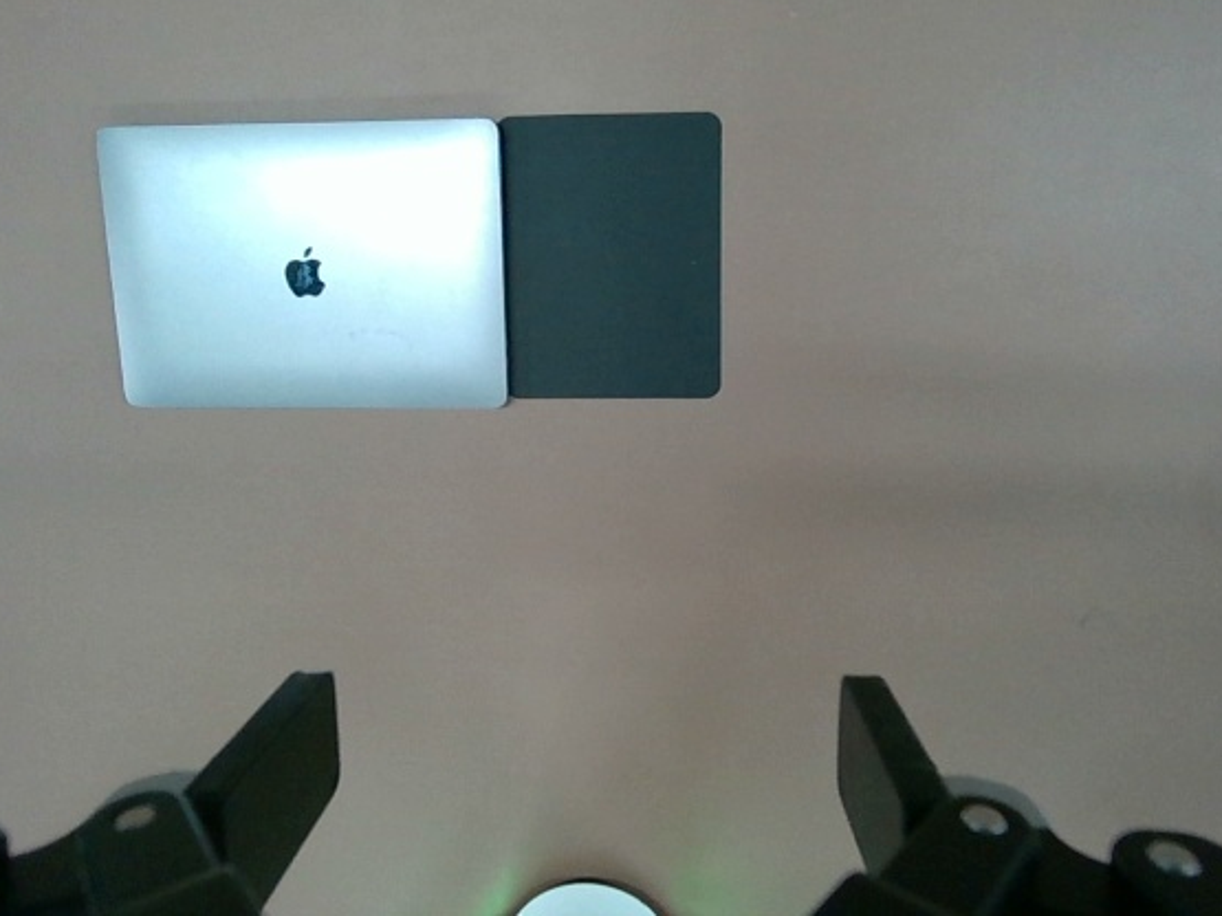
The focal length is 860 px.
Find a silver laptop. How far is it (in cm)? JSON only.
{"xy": [304, 265], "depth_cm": 63.5}
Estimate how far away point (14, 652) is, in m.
0.71
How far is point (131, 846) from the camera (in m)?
0.10
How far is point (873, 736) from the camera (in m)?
0.13
